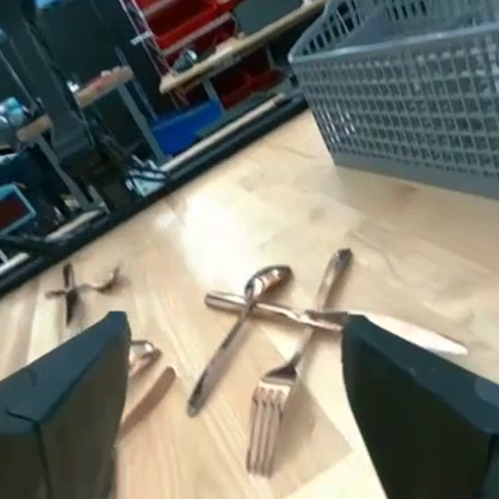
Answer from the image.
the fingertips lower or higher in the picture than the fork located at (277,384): higher
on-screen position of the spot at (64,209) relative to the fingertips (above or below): above
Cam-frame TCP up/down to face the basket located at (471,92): up
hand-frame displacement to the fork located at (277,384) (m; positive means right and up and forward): (0.04, -0.11, 0.13)
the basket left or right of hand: right
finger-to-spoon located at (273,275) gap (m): 0.28
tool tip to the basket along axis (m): 0.22
